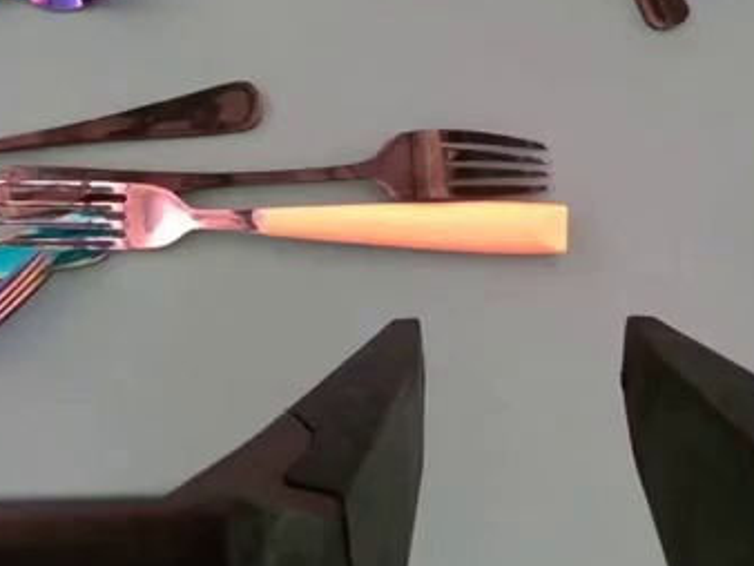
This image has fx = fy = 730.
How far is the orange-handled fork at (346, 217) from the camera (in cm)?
26.7
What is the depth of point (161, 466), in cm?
25.7
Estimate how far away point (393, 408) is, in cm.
8.4
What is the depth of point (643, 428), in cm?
9.6
